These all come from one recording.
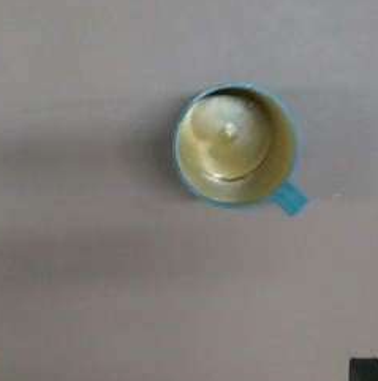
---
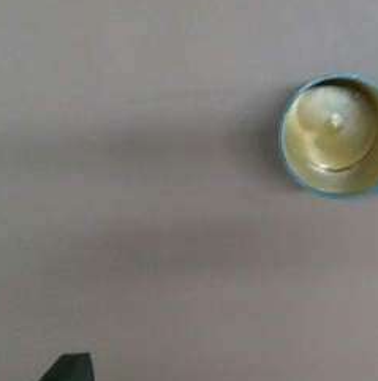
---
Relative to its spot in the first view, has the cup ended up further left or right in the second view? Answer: right
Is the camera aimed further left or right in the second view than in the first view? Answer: left
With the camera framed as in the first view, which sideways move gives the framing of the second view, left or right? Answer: left
